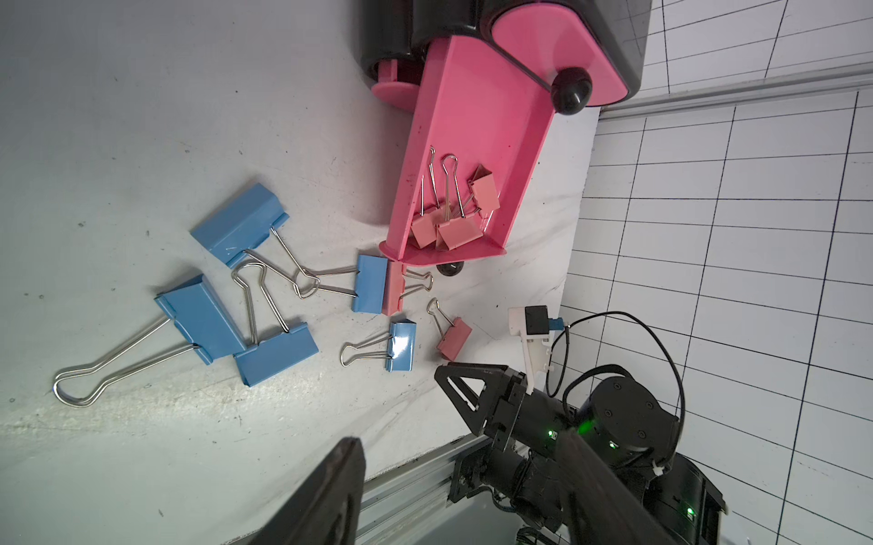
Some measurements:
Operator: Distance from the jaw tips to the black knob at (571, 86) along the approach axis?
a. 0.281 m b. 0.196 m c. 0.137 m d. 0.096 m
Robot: b.
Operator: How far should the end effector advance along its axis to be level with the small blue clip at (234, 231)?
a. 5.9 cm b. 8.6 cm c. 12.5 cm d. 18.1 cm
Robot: c.
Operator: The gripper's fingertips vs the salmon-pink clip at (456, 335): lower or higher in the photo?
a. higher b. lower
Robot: b.
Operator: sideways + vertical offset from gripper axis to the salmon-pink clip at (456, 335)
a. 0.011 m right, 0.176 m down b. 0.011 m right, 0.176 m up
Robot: a.
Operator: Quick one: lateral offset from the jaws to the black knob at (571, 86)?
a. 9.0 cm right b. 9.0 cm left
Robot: a.
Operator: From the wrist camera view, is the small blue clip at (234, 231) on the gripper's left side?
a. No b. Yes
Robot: b.
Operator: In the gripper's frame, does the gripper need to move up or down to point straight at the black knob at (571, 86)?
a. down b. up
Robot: b.
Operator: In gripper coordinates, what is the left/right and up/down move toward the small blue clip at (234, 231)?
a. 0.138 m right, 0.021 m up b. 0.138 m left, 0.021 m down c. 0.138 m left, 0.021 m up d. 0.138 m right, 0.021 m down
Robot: c.
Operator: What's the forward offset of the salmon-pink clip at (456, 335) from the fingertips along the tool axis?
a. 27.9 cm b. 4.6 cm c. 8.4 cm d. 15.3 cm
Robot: a.
